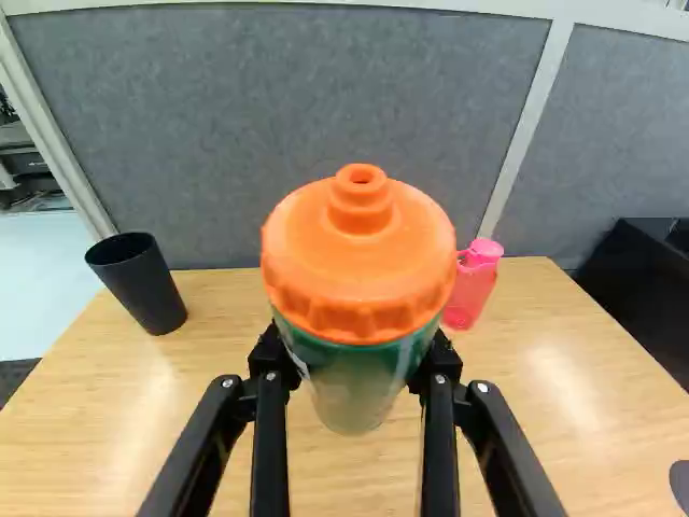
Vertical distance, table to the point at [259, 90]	0.339 metres
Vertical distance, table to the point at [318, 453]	0.000 metres
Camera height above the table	0.379 metres
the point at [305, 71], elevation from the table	0.366 metres
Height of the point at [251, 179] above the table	0.196 metres
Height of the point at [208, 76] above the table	0.356 metres
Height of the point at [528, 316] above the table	0.000 metres
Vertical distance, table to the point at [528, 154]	0.243 metres
